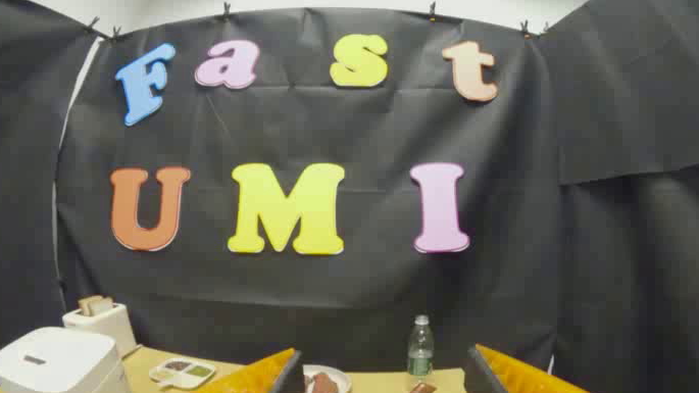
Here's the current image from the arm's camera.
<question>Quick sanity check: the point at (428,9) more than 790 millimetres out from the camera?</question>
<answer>Yes.</answer>
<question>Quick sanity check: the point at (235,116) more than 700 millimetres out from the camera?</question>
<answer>Yes.</answer>
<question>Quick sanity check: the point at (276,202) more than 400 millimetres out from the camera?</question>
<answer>Yes.</answer>
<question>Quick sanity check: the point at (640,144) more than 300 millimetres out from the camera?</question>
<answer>Yes.</answer>
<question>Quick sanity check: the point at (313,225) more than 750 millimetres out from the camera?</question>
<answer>Yes.</answer>
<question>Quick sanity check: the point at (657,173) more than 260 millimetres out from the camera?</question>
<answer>Yes.</answer>
